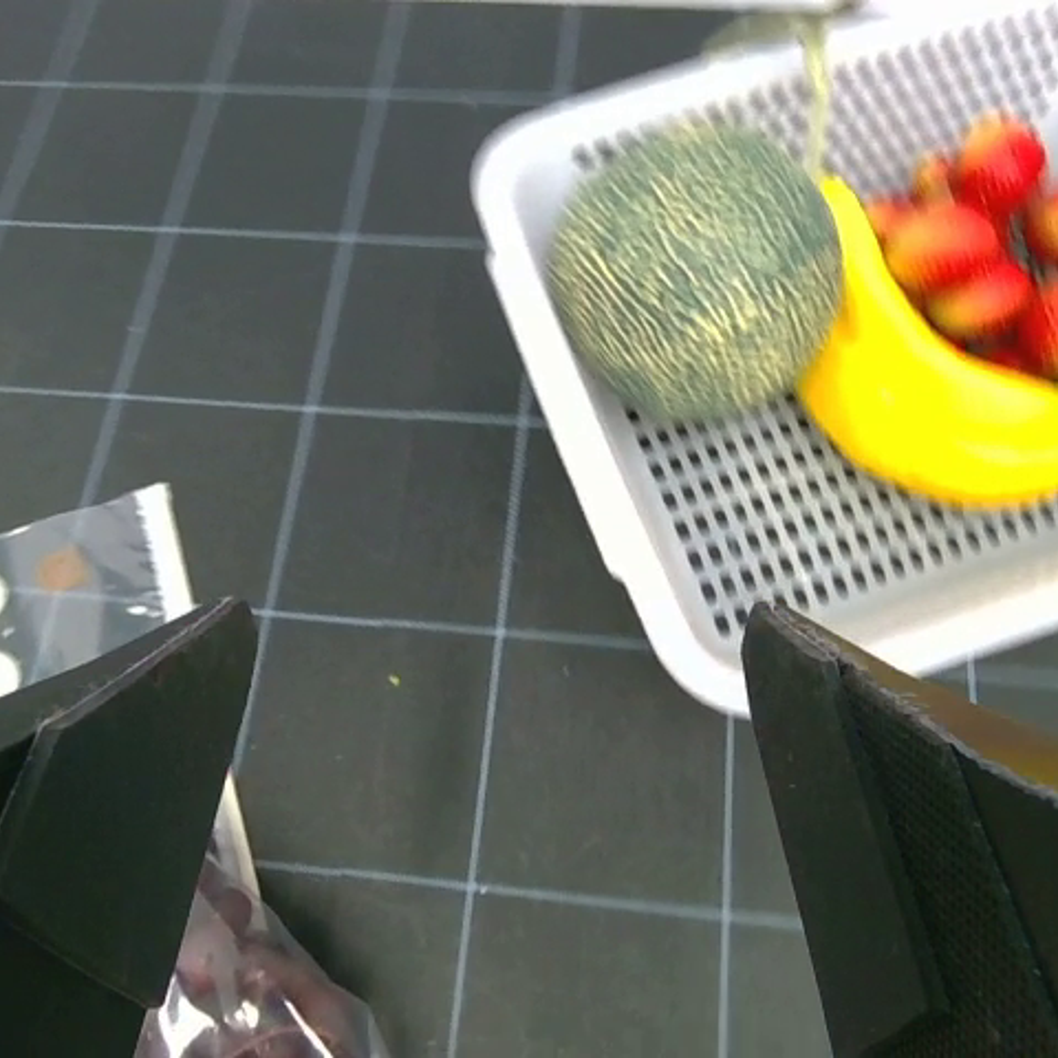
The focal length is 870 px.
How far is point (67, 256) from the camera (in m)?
0.483
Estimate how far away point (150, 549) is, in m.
0.415
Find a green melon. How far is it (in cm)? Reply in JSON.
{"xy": [695, 252], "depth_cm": 30.8}
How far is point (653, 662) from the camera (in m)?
0.384
